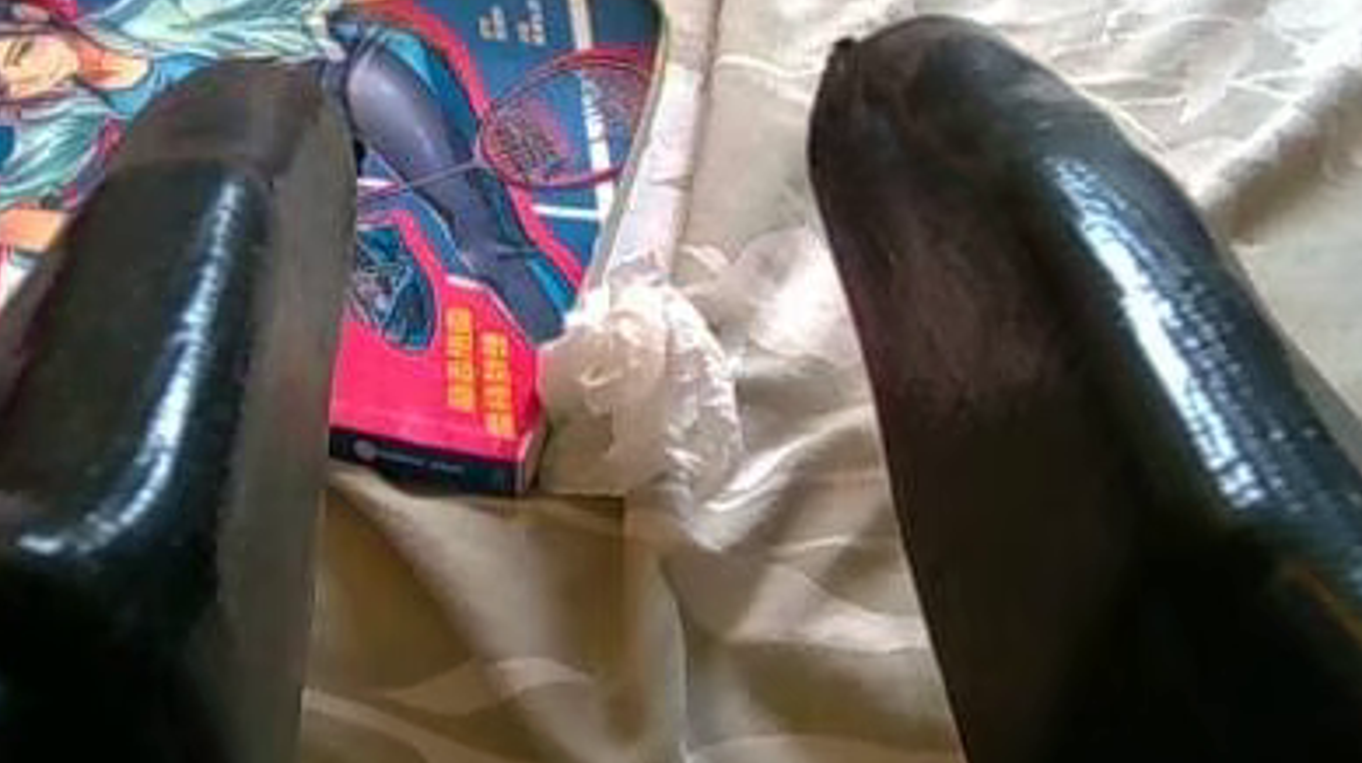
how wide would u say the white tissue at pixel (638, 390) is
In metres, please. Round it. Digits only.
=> 0.04
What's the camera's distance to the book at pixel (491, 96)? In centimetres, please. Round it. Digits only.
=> 32
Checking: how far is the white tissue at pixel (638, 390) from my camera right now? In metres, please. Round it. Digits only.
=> 0.27
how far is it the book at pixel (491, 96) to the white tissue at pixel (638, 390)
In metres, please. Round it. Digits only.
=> 0.09
